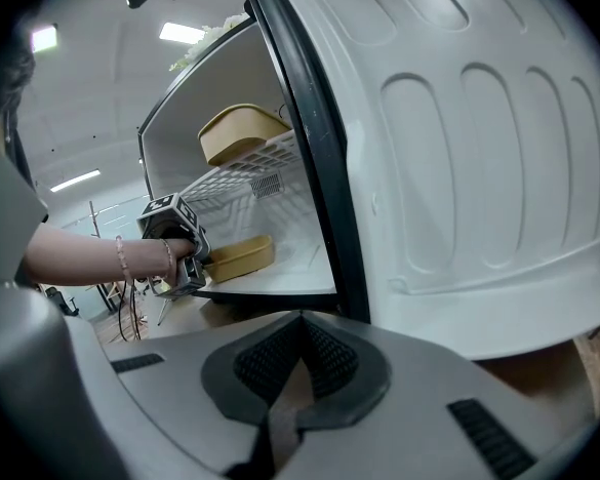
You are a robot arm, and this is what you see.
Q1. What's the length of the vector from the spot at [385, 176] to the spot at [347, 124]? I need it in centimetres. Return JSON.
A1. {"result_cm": 4.2}

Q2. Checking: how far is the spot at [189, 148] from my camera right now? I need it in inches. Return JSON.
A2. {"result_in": 14.3}

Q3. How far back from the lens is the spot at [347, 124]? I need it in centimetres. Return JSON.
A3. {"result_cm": 8.0}

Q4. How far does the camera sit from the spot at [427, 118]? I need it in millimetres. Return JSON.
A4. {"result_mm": 65}

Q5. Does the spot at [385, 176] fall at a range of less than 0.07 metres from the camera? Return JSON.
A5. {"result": false}

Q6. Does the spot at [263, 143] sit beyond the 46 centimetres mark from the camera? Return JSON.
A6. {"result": false}

